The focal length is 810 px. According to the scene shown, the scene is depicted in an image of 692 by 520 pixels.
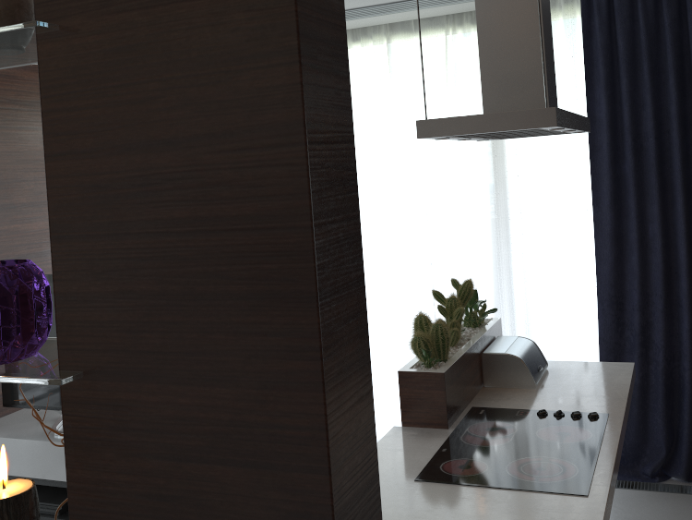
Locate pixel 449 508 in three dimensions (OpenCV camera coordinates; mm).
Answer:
(286, 681, 2366)

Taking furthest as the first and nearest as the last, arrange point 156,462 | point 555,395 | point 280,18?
point 555,395, point 156,462, point 280,18

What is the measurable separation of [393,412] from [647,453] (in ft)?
4.60

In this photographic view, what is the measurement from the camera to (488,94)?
10.2 ft

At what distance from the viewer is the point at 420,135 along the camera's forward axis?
263 centimetres

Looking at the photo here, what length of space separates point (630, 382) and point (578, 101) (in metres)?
1.61

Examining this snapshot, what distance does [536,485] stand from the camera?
2.48 m

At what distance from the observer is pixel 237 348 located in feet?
2.31

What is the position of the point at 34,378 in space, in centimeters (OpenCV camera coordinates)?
(-29, 11, 75)

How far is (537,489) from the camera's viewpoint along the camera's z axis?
2.45 meters

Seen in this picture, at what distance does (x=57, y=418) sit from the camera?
4.44 meters

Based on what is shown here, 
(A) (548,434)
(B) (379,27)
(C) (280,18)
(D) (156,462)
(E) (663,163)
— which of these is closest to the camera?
(C) (280,18)

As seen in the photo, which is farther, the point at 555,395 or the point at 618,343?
the point at 618,343

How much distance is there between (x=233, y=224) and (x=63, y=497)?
154 inches

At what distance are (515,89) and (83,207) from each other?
8.37 ft

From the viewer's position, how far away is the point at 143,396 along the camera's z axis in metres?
0.75

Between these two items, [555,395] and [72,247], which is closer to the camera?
[72,247]

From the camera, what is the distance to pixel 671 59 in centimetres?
411

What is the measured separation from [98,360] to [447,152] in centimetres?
412

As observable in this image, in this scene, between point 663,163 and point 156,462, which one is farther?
point 663,163

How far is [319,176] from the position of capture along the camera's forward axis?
26.7 inches

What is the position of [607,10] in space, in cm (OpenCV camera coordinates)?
(137, -130, 420)

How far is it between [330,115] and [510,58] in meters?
2.52
